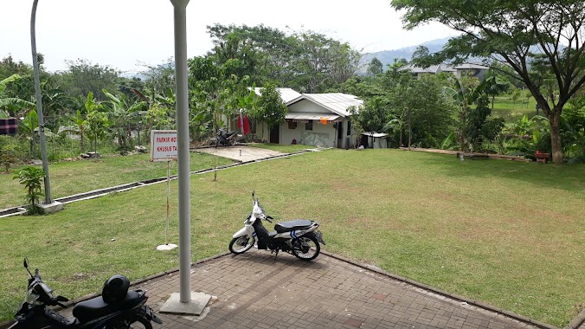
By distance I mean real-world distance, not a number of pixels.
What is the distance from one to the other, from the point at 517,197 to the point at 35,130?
16180 millimetres

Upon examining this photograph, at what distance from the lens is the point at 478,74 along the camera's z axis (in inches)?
2504

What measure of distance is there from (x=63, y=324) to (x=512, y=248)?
22.3ft

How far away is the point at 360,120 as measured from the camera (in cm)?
2412

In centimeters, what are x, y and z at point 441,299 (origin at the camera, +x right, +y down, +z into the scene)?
(190, 172, 547)

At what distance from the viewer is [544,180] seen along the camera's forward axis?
1380 centimetres

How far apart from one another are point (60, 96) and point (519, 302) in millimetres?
21496

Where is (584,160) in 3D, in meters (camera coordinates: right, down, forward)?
(11.42, -0.15, 16.81)

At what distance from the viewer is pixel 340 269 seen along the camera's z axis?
6406mm

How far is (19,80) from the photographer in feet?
68.5

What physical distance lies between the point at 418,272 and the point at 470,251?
1457 millimetres

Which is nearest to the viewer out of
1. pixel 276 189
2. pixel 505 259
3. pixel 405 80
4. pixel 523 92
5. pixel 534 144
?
pixel 505 259

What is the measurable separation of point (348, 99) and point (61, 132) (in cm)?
1711

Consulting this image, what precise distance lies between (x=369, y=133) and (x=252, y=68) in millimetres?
12674

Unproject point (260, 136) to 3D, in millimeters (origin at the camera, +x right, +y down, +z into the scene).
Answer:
(-1915, -1705, 26062)

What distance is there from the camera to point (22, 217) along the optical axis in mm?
9414

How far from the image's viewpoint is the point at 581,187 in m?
12.8

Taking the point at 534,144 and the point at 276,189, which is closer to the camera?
the point at 276,189

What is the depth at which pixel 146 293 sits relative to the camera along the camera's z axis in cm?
548

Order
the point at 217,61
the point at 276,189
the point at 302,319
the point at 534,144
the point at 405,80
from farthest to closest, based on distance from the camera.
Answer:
the point at 217,61 → the point at 405,80 → the point at 534,144 → the point at 276,189 → the point at 302,319

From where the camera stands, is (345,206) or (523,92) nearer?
(345,206)

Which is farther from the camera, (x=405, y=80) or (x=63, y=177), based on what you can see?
(x=405, y=80)

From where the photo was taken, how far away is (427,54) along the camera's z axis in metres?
18.7
